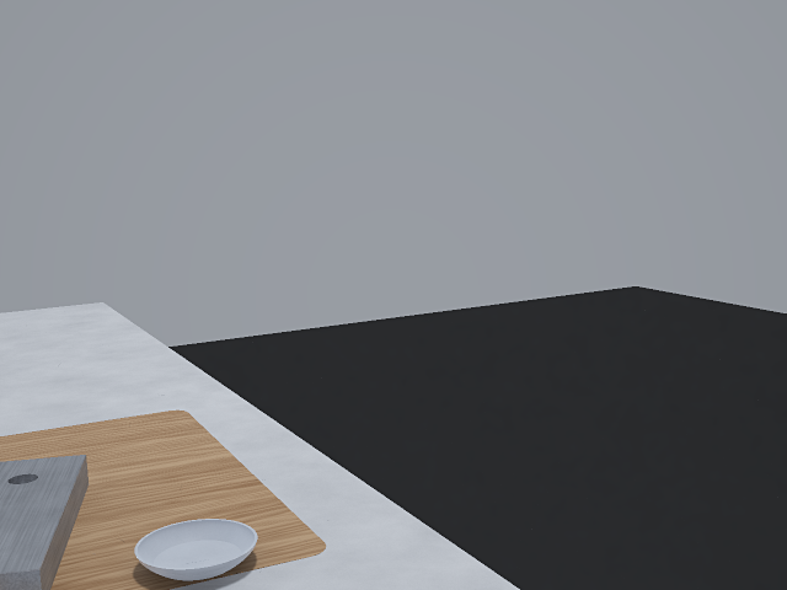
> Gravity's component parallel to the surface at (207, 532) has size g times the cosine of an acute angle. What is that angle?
~47°
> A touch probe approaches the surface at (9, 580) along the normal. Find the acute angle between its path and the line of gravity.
~90°
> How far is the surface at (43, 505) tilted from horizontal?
~0°
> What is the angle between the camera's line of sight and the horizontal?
~10°
